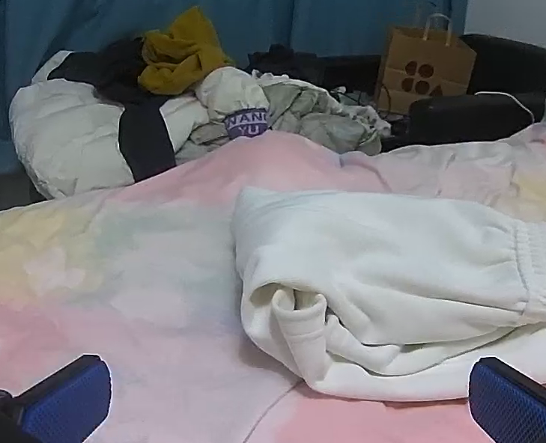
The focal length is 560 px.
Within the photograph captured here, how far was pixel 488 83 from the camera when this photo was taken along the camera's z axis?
1.77 metres

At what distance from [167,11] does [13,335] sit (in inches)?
54.43

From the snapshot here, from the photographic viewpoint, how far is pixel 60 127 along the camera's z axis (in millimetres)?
1255

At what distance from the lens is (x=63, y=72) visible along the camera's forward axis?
149.2 cm

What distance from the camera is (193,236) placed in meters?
0.68

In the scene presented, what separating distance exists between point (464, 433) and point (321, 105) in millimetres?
1119

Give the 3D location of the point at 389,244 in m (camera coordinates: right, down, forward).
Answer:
(0.111, 0.022, 0.528)

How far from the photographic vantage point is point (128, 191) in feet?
2.57

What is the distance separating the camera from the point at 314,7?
1.84m

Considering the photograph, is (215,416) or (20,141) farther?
(20,141)

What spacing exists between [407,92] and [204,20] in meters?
0.74

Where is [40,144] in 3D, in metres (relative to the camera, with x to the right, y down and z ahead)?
(-0.539, -0.178, 1.215)

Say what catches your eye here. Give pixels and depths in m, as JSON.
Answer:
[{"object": "white garment", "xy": [391, 291], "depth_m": 0.499}, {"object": "brown paper bag", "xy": [425, 70], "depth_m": 1.788}]

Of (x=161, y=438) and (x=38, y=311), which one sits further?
(x=38, y=311)

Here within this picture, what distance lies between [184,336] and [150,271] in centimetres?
11.9

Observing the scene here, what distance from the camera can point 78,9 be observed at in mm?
1535

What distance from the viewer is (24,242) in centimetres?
66.7
